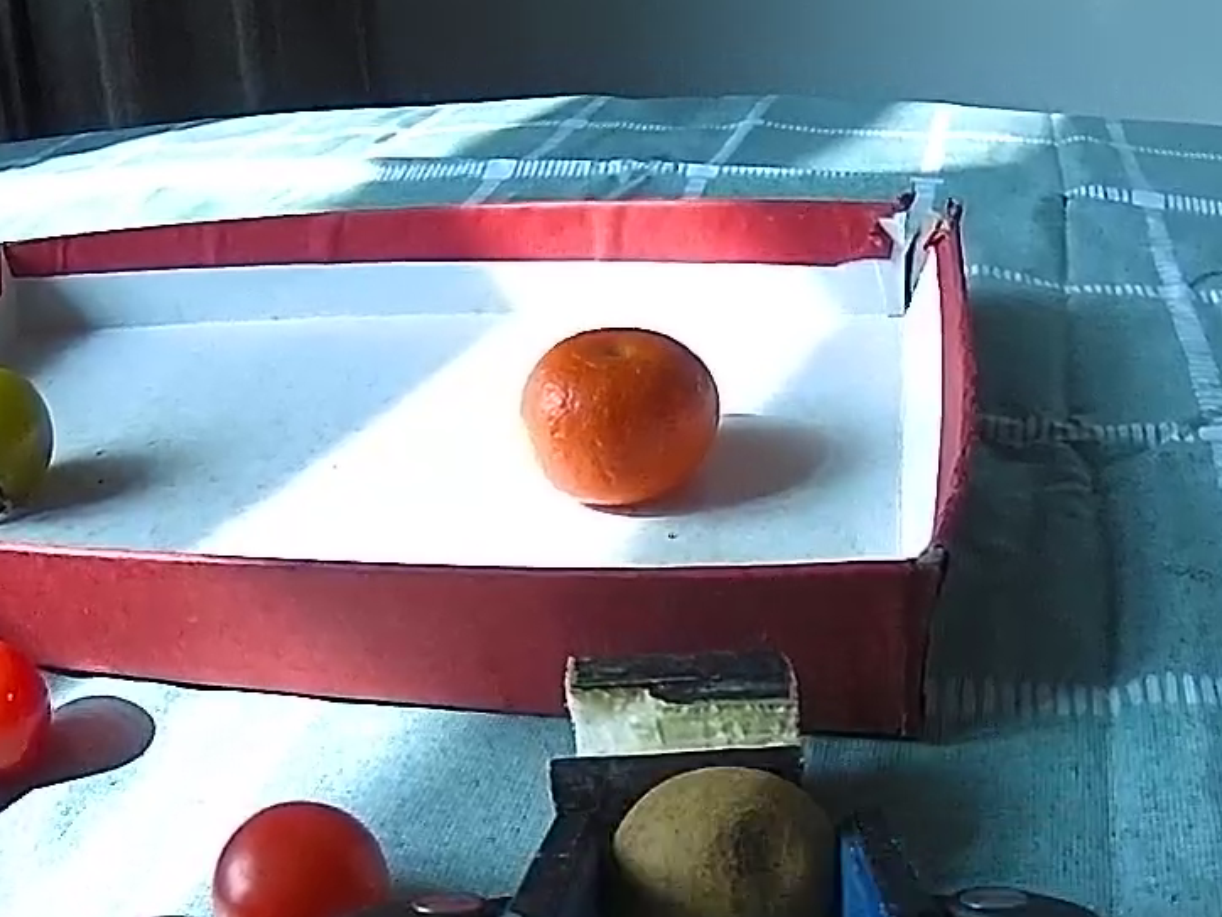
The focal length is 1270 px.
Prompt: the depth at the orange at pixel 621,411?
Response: roughly 10 in

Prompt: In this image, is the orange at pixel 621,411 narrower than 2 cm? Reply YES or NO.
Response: NO

